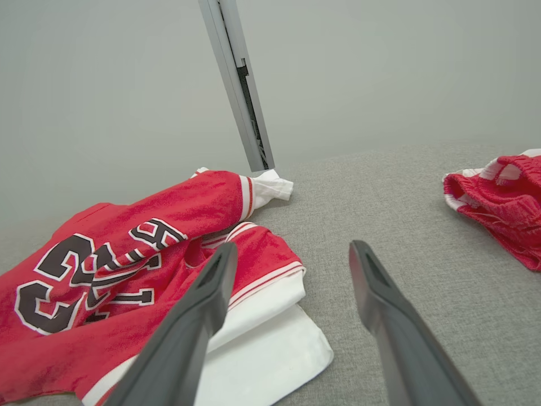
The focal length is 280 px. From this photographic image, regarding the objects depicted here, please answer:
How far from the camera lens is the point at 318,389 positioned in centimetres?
14.9

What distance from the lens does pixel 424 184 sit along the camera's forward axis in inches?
11.78

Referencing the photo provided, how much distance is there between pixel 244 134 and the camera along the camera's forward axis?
722 millimetres

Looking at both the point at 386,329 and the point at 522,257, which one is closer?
the point at 386,329

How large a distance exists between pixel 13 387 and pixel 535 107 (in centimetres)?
100.5

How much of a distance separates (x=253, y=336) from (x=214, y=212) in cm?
11.7

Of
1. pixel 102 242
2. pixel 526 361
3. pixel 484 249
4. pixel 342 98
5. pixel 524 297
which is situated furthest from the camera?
pixel 342 98

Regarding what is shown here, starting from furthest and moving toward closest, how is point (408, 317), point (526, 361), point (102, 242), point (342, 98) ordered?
point (342, 98) → point (102, 242) → point (526, 361) → point (408, 317)

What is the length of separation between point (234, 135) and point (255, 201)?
46.0 cm

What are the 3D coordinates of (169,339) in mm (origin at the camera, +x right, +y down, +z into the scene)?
(-24, 33, 66)

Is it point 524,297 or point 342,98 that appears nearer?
point 524,297

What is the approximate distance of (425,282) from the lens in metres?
0.190

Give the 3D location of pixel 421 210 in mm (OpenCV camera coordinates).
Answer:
(144, 7, 258)

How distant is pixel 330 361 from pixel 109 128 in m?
0.755

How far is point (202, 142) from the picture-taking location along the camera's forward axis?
0.727m

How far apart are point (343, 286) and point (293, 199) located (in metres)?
0.143

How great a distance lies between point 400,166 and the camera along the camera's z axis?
1.159ft

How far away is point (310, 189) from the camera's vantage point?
13.48 inches

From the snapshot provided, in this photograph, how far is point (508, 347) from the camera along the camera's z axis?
0.143 m

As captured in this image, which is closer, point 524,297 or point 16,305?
point 524,297

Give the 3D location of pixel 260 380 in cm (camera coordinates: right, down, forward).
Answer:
(-0.6, 10.4, 15.7)

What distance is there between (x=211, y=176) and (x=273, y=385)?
191 millimetres

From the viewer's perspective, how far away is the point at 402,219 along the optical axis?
25.2 cm
